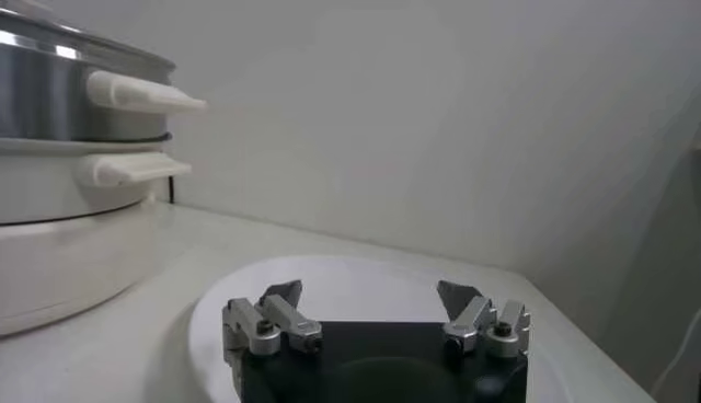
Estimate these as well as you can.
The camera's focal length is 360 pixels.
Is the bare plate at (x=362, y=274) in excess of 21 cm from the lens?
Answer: Yes.
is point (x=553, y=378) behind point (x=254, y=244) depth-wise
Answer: No.
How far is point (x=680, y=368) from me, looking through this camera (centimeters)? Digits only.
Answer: 54.6
